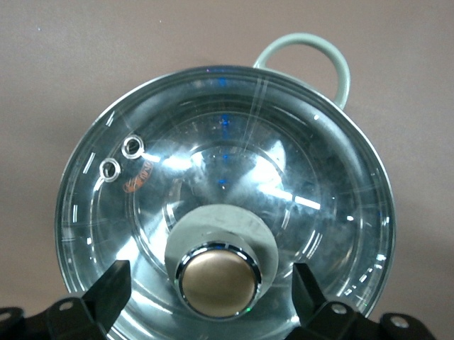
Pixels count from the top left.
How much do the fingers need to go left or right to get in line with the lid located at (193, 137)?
left 1.8 cm

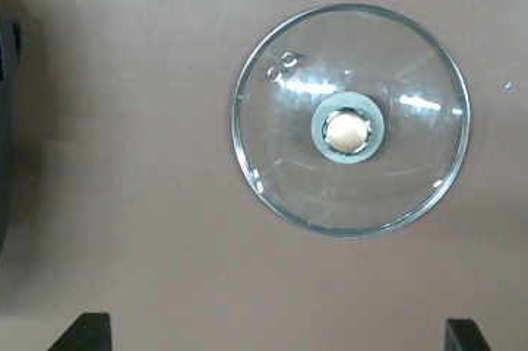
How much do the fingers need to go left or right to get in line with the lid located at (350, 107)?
right 4.3 cm

